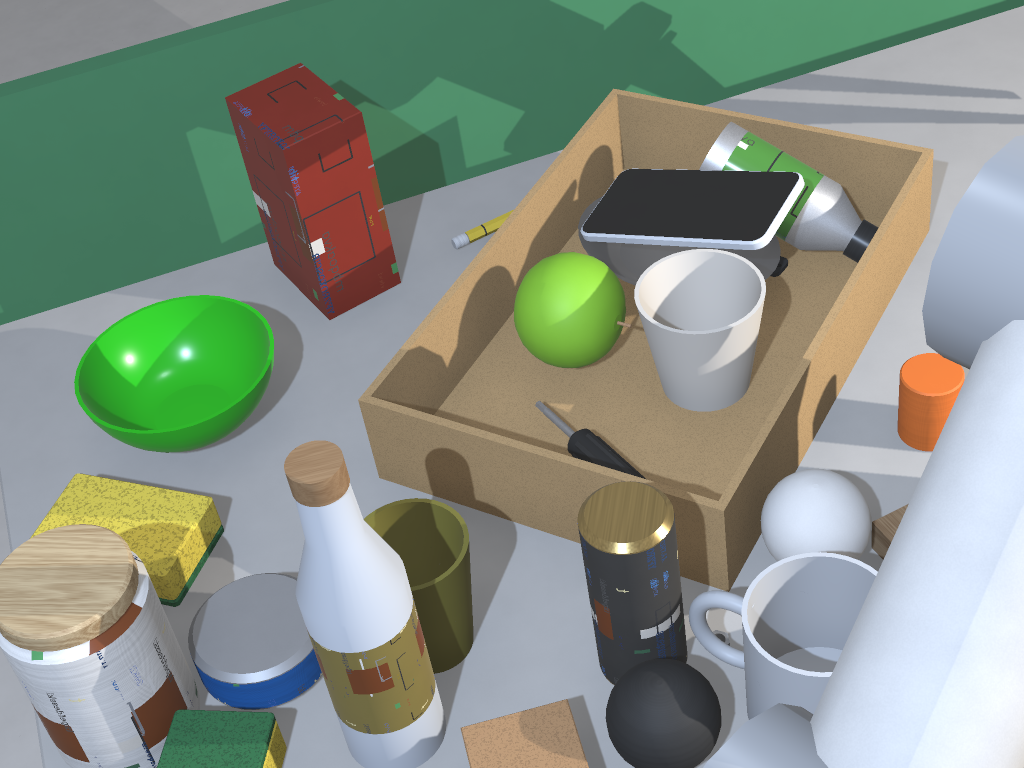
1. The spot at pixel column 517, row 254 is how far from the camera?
1210 mm
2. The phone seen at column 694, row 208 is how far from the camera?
1164 mm
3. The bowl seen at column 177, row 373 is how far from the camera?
1219 mm
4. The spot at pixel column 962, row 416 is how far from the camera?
612 mm
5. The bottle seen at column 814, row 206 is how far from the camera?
1188 mm
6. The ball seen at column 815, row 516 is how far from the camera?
968 mm
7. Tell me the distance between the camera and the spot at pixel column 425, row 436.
1063 mm
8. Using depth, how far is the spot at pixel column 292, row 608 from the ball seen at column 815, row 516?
322 mm
